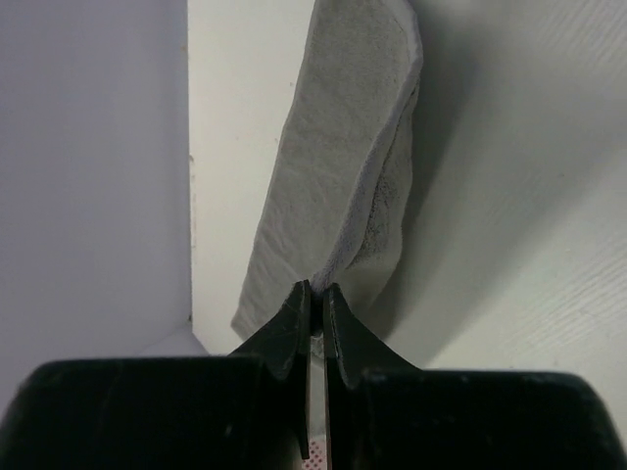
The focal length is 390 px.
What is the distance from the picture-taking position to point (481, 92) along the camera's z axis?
271 mm

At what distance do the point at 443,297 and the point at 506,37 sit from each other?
231 mm

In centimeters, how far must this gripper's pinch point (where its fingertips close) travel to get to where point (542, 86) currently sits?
20.8

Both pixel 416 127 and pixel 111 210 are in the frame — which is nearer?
pixel 416 127

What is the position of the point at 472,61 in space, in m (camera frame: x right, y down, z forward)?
(0.106, -0.126, 0.267)

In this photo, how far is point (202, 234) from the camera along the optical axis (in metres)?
0.743

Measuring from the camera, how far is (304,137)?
0.392 metres

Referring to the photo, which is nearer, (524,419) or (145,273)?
(524,419)

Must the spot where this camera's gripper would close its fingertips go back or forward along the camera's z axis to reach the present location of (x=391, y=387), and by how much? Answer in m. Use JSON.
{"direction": "back", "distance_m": 0.117}

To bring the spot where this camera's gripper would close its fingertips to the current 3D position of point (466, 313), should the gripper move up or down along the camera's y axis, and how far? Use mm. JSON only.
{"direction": "down", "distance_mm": 52}

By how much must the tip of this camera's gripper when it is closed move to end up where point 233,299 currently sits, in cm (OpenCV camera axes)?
(-17.5, 9.8, 62.4)

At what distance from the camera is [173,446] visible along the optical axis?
0.029 meters

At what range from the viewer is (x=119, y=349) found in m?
0.950

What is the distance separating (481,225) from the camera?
31.8 cm

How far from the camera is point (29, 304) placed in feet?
2.118

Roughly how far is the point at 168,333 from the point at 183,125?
0.688 meters

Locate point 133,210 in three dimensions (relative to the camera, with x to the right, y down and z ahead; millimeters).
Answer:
(-333, -55, 681)

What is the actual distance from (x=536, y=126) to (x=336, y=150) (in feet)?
0.566

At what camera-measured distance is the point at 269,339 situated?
0.087 metres

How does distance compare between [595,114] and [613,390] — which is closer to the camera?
[595,114]

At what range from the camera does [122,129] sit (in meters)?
0.560

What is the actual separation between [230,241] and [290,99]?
1.067 feet

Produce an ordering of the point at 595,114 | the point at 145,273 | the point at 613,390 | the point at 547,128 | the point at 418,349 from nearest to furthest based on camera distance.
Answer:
the point at 595,114, the point at 547,128, the point at 613,390, the point at 418,349, the point at 145,273

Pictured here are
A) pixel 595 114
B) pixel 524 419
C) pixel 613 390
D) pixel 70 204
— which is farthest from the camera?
pixel 70 204

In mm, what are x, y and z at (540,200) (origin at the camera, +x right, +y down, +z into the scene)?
(158, -30, 276)

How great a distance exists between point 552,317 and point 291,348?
0.990 feet

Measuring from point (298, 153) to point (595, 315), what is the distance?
29.8 cm
